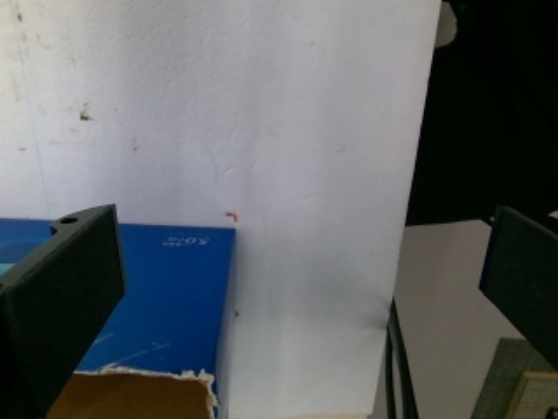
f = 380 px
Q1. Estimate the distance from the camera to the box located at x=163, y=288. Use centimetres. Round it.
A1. 22 cm

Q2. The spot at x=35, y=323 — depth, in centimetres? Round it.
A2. 6 cm

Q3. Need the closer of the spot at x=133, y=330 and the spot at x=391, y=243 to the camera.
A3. The spot at x=133, y=330

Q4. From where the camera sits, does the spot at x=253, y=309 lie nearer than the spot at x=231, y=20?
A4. No

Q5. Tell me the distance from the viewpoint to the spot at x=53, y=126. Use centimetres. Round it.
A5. 28 cm

